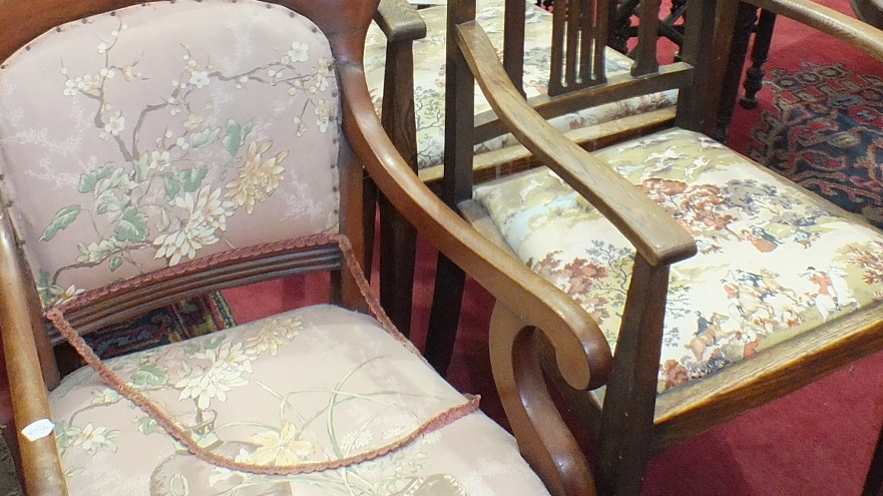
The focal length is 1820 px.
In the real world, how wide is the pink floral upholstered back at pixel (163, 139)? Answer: 40 cm
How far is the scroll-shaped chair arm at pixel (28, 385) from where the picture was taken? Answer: 190 cm
